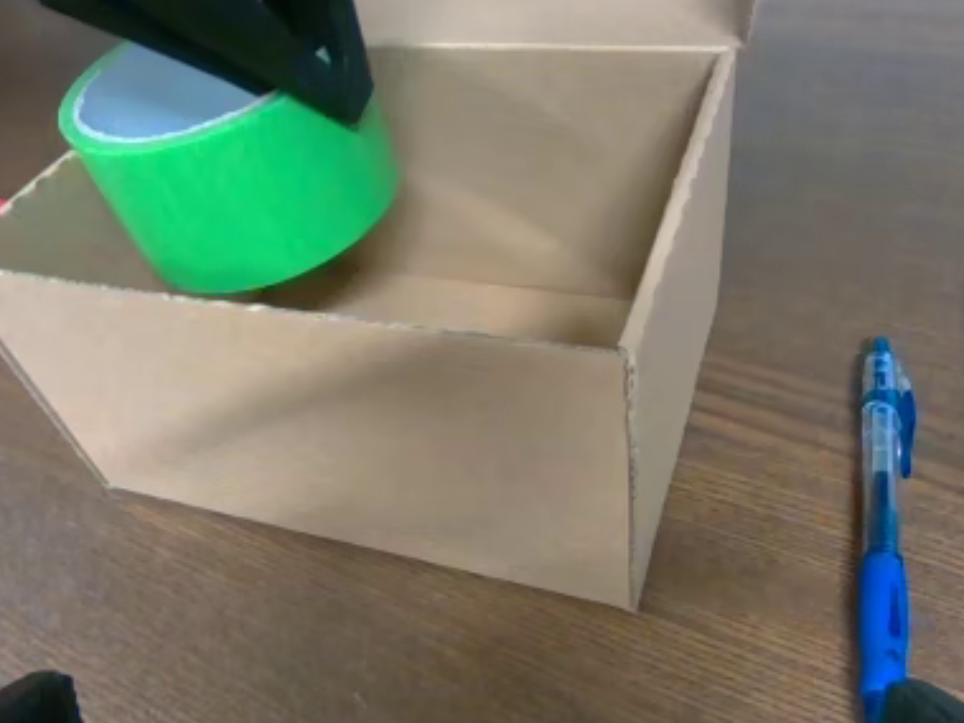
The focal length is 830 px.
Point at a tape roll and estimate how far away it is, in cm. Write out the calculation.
Position in the image: (247, 187)
Endpoints: (75, 148), (378, 215)
Span in pixels = sqrt((378 - 75)**2 + (215 - 148)**2) = 310 px
Actual span ~ 8.6 cm
Depth = focal length * actual span / span in pixels = 830 * 8.6 / 310 = 23.0 cm
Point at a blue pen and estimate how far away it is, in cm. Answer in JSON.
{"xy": [886, 388], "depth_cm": 26.4}
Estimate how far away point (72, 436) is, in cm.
27.5
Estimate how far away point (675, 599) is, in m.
0.237
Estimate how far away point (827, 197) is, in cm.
34.8
